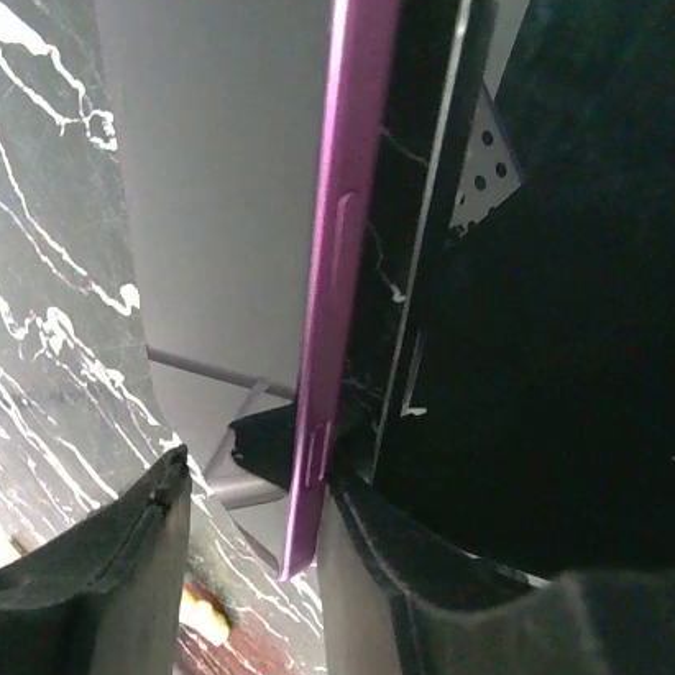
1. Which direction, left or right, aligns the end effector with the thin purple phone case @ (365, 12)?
right
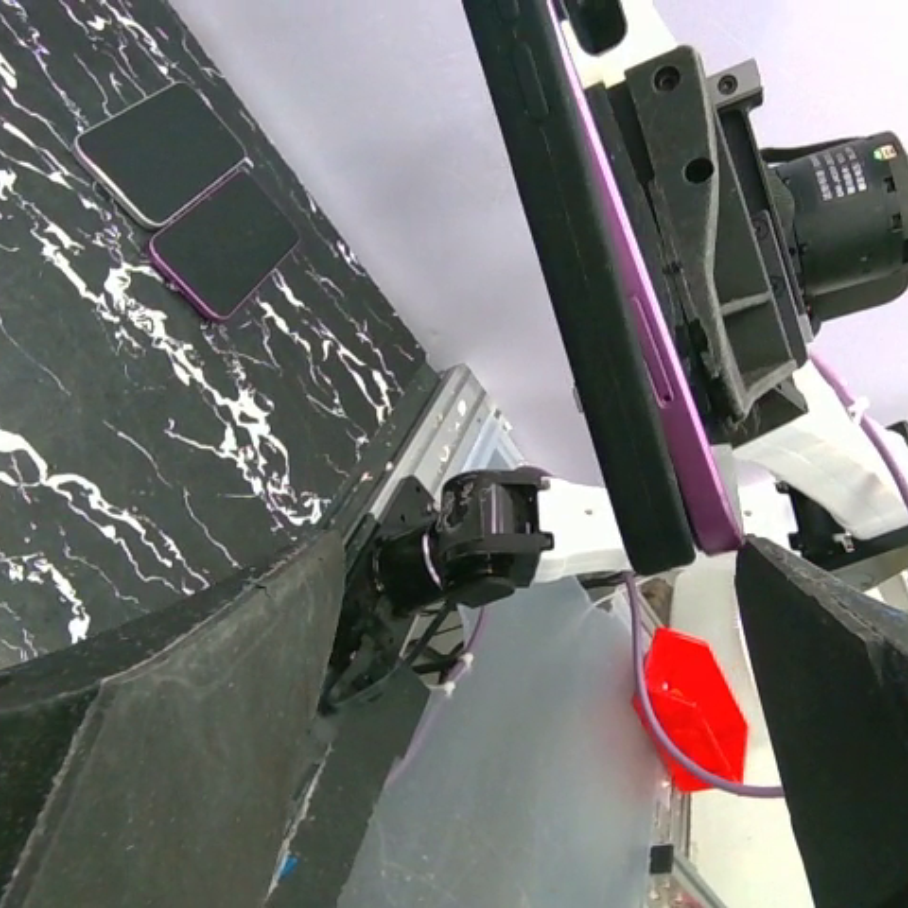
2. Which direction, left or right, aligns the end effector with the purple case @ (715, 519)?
right
